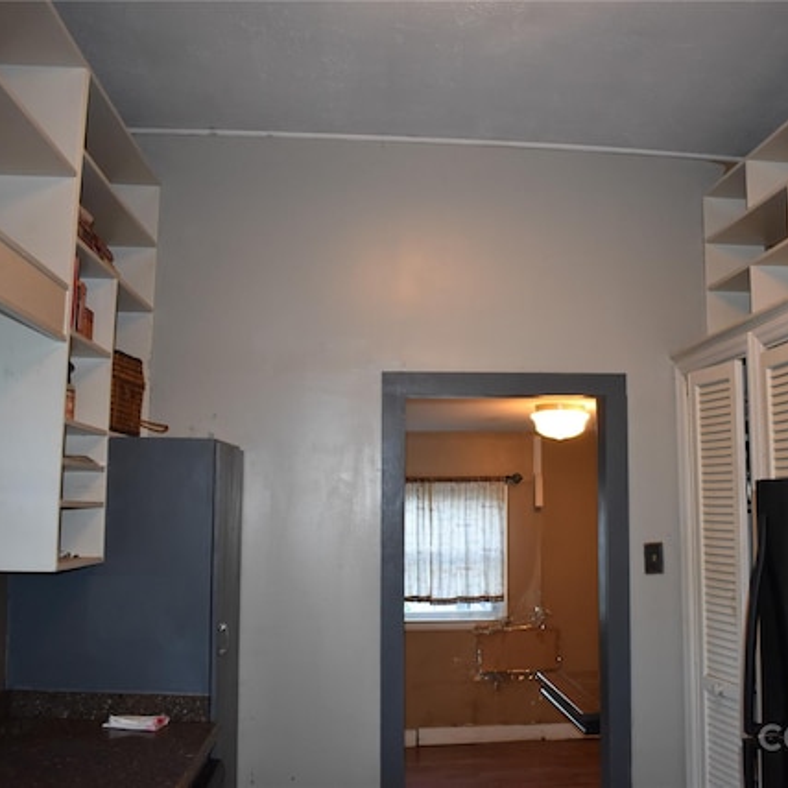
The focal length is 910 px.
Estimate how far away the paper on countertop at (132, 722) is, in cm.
246.3
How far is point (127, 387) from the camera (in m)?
2.738
